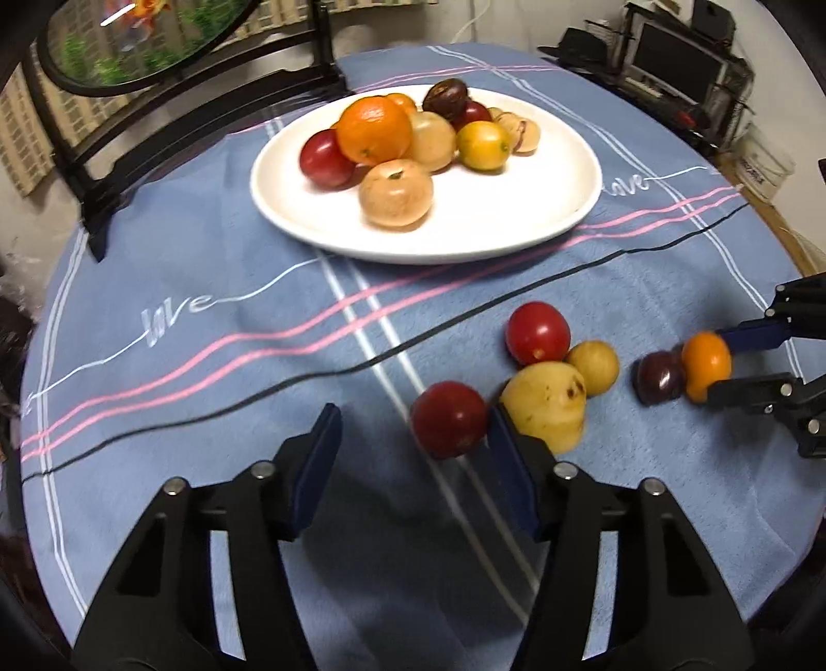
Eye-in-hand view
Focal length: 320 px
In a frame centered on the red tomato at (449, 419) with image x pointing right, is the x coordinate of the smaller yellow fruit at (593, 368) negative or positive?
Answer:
positive
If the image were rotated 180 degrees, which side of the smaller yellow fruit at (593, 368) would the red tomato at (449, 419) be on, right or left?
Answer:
right
